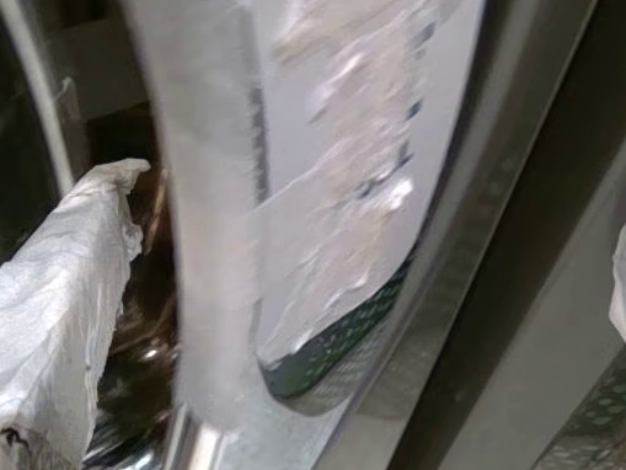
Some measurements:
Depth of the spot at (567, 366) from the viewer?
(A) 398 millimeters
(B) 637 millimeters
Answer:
(A)
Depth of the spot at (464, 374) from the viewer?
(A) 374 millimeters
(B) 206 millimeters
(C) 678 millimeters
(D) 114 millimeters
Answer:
(A)
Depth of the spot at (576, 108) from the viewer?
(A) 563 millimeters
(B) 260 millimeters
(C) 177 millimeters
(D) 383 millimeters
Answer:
(B)
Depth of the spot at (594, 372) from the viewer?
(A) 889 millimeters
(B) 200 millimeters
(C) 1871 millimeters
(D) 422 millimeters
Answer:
(D)
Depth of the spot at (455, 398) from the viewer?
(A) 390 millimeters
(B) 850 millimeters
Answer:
(A)
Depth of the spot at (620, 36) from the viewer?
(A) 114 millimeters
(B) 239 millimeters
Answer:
(B)
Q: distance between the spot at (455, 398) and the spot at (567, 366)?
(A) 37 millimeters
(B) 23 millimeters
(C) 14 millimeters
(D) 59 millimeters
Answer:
(D)
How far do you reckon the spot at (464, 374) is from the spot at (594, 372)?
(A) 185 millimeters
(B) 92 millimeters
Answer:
(B)
